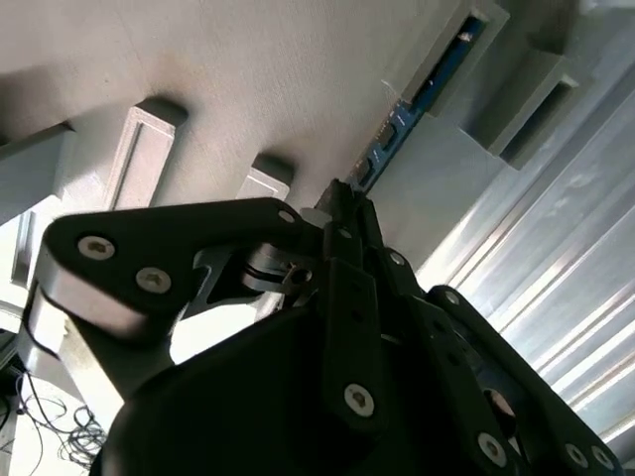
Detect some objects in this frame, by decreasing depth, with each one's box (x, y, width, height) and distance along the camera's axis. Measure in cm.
1. gray plastic slot holder: [236, 154, 58, 46]; 15.3 cm
2. gray plastic slot holder: [104, 98, 84, 112]; 14.8 cm
3. gray plastic slot holder: [467, 49, 122, 121]; 12.6 cm
4. gray plastic slot holder: [383, 0, 126, 116]; 12.2 cm

